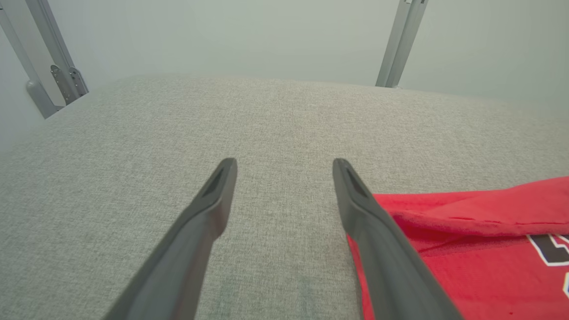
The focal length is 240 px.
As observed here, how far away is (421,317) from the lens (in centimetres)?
5.5

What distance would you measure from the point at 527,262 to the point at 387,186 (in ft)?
0.351

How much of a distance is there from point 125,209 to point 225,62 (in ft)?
2.036

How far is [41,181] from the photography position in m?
0.206

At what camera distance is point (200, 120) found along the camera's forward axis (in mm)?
282

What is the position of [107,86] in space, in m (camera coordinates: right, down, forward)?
(-0.298, -0.125, 0.382)

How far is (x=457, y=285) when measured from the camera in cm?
15.4

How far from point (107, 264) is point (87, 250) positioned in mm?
21

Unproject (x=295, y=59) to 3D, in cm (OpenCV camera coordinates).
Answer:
(3.4, -29.6, 68.8)

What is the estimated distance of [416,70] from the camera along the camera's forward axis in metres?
0.695

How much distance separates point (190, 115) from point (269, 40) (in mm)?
470

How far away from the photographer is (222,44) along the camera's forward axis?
0.673 metres

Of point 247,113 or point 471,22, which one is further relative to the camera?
point 471,22

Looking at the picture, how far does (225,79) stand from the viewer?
39.3 cm

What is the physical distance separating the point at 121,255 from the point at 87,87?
35.24 inches

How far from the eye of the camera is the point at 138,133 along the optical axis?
0.261 metres

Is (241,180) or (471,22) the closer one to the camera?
(241,180)

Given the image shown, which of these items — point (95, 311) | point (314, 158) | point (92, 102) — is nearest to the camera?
point (95, 311)

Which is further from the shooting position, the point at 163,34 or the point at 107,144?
the point at 163,34

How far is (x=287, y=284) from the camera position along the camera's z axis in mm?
154

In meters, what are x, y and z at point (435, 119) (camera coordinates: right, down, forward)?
(0.196, -0.053, 0.310)

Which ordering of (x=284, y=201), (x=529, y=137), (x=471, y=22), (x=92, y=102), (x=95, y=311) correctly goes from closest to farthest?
(x=95, y=311) → (x=284, y=201) → (x=529, y=137) → (x=92, y=102) → (x=471, y=22)

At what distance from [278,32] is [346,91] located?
382mm
